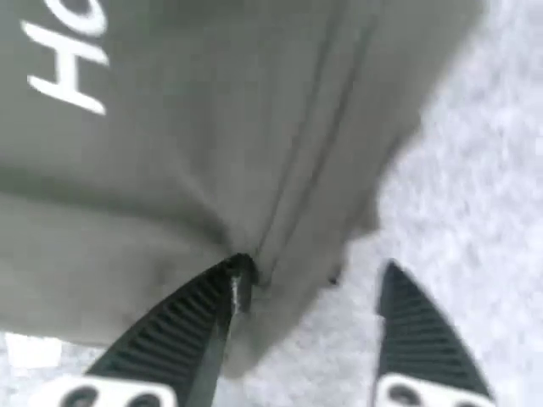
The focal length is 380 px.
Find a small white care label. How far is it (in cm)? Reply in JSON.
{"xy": [29, 352], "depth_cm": 18.5}
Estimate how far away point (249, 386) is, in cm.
19.6
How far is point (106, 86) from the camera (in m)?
0.11
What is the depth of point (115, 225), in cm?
12.8
